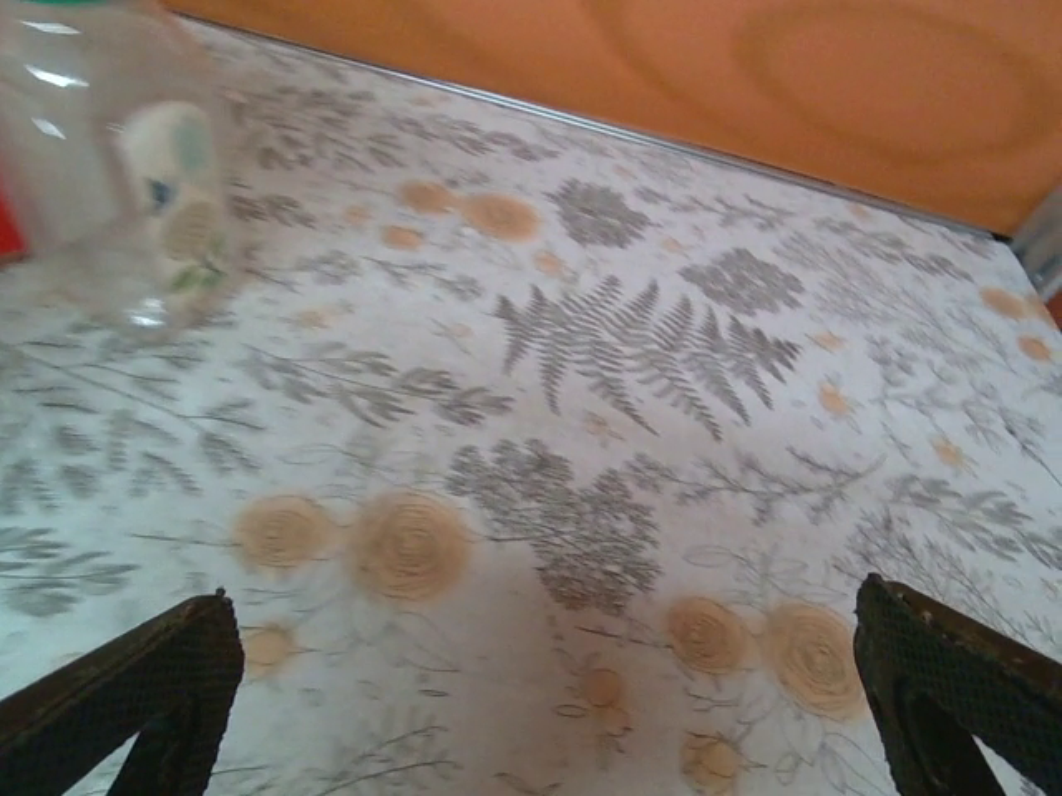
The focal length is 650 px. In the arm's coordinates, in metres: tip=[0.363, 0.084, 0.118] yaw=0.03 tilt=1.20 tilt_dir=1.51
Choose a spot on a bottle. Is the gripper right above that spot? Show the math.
Bottle: at (108, 100)
Going straight down, the gripper lands at: (456, 780)
Gap right in the image ≈ -0.122 m
Gap up in the image ≈ 0.145 m
Image right, in the arm's axes = (cos(yaw), sin(yaw)) = (cos(0.03), sin(0.03)) = (1.000, 0.030)
Image up, in the arm's axes = (-sin(yaw), cos(yaw)) = (-0.030, 1.000)
Move = gap right × image right + gap up × image up = -0.122 × (1.000, 0.030) + 0.145 × (-0.030, 1.000) = (-0.126, 0.141) m
Target = tip + move = (0.363, 0.084) + (-0.126, 0.141) = (0.237, 0.225) m
Distance to move = √((-0.126)² + 0.141²) = 0.189 m
Lined up (within 0.02 m)? 0.189 ≥ 0.02, so no
